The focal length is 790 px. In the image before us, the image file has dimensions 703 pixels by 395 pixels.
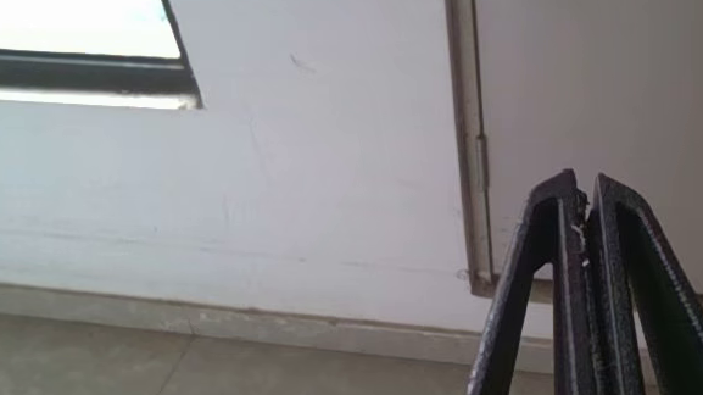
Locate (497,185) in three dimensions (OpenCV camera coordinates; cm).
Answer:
(23.5, -1.9, 125.8)

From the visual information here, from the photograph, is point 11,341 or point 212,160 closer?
point 212,160

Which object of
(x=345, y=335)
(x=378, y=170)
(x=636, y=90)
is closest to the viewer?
(x=636, y=90)

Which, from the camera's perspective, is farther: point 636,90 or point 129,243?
point 129,243

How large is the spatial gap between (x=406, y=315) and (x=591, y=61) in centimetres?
60.4

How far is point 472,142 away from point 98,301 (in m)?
0.866

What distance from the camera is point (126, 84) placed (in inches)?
53.82

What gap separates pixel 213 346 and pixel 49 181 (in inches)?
16.47

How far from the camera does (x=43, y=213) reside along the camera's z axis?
1580 millimetres

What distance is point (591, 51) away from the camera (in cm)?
107.0

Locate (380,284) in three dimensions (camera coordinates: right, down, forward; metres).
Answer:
(0.056, 0.155, 1.427)

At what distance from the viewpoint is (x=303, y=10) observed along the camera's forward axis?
113.9cm

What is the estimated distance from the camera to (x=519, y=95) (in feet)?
3.764

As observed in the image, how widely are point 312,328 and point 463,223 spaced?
1.351 ft

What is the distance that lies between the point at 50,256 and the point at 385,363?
67.3cm

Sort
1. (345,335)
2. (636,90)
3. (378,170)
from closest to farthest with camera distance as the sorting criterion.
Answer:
(636,90) → (378,170) → (345,335)

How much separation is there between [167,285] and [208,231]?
0.640 ft

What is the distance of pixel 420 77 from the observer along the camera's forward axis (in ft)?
3.759

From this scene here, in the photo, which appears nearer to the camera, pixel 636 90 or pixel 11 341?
pixel 636 90

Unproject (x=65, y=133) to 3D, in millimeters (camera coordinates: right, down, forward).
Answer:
(-457, -103, 1431)

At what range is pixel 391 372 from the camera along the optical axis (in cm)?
148.8

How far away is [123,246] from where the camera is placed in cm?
157.2

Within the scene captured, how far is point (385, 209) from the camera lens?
1.313m
